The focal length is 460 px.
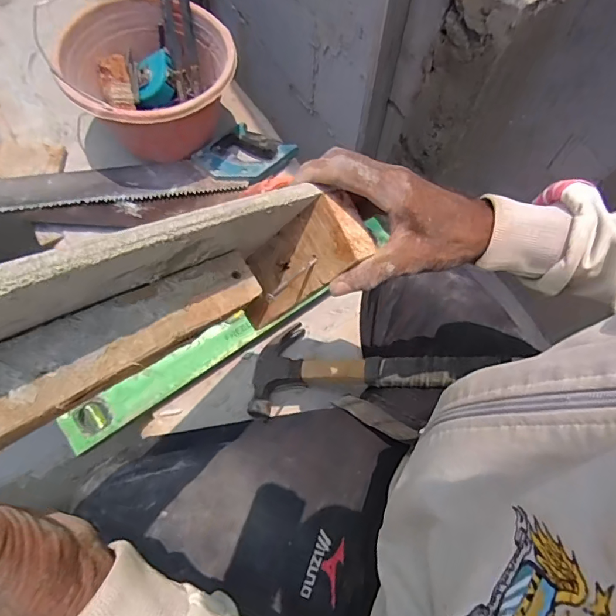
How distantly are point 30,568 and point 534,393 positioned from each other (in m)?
0.251

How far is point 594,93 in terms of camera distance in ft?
5.349

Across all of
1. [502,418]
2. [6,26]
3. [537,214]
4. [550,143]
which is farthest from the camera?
[550,143]

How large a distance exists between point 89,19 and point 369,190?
1.997 ft

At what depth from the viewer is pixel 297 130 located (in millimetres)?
1069

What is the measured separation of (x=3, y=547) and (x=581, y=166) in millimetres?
2123

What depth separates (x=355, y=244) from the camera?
0.341m

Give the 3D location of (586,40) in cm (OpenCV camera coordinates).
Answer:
(90.2, -86.9, 149.0)

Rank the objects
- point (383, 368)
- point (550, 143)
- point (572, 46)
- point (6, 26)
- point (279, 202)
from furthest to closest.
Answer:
point (550, 143) → point (572, 46) → point (6, 26) → point (383, 368) → point (279, 202)

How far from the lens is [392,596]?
13.85 inches

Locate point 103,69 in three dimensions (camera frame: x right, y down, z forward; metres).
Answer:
(-0.315, -0.368, 0.696)

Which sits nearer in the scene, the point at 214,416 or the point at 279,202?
the point at 279,202

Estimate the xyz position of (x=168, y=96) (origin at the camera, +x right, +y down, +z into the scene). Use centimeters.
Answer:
(-22.2, -33.7, 72.3)

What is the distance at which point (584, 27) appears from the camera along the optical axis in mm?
1454

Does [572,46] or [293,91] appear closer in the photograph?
[293,91]

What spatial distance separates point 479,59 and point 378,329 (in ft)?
1.144

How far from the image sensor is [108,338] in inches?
9.19

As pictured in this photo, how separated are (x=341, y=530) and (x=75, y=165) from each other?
2.289ft

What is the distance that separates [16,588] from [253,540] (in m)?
0.287

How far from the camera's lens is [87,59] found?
26.50 inches

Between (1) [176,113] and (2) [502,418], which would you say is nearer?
(2) [502,418]

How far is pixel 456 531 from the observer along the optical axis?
0.296 m

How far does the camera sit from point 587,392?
0.203 meters
